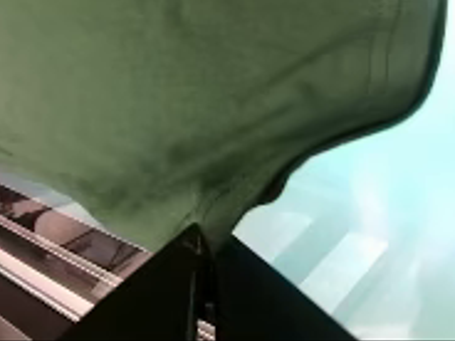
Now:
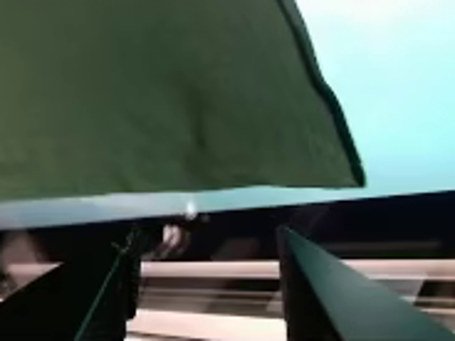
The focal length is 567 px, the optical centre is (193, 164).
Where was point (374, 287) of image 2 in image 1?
on the gripper
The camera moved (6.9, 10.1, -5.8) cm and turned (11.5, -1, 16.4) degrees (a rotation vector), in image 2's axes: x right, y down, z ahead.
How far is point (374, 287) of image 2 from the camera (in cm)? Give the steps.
Match in image 1: it moves with the camera, so can't triangulate
Depth ≈ 12.2 cm
